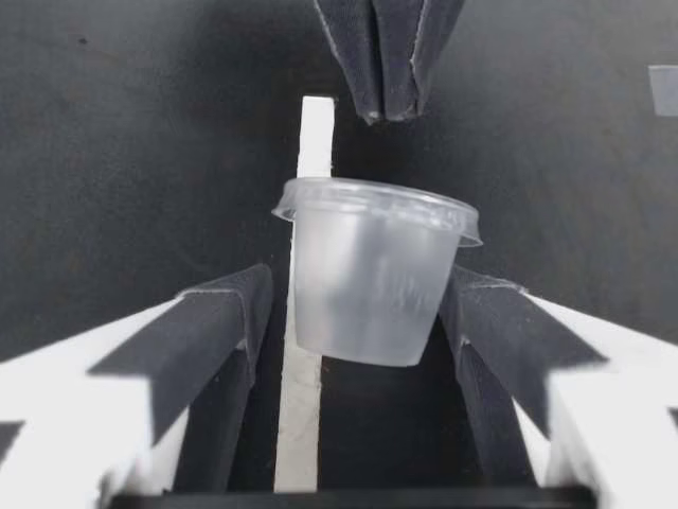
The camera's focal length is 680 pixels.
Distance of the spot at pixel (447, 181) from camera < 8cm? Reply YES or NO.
NO
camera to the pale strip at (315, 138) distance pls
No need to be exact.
17cm
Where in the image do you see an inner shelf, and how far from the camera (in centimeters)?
This image doesn't seem to have an inner shelf in it.
